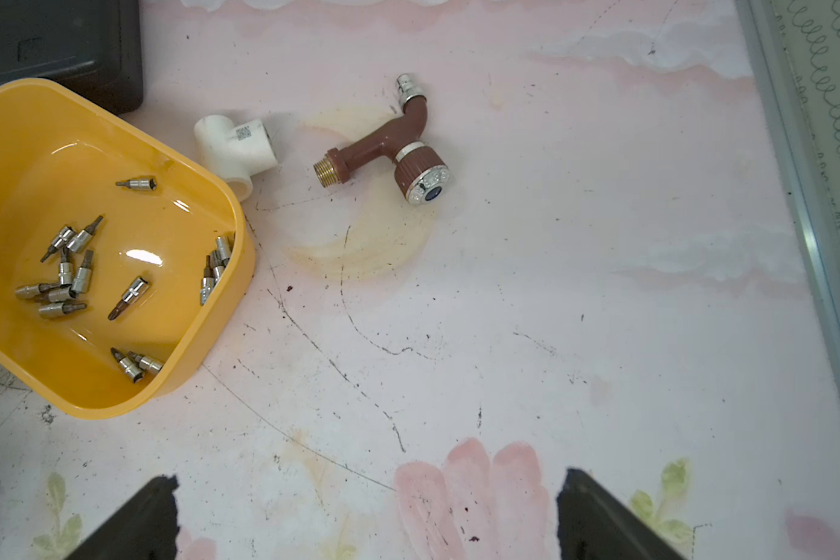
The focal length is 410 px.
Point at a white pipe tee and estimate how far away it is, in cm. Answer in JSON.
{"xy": [236, 150], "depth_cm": 31.6}
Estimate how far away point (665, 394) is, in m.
0.286
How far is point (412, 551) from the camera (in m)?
0.271
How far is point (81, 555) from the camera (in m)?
0.070
